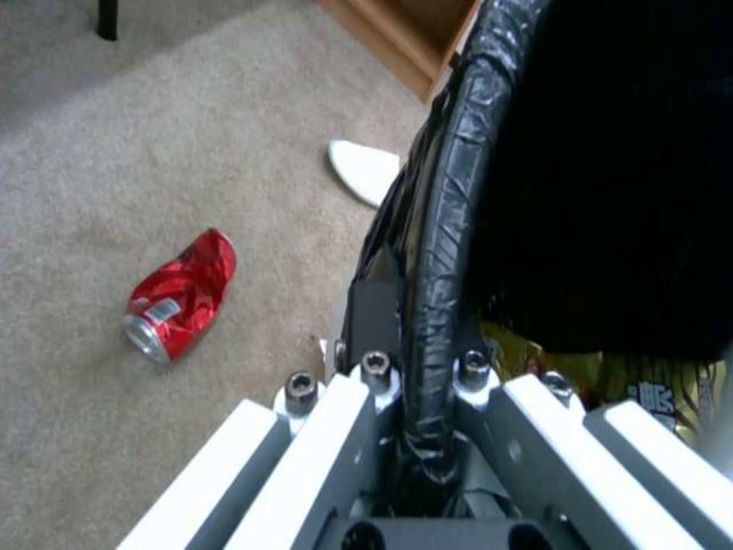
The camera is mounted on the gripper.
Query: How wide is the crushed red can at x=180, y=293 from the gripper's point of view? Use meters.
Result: roughly 0.079 m
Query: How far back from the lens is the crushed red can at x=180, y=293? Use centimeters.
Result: roughly 39.2 cm
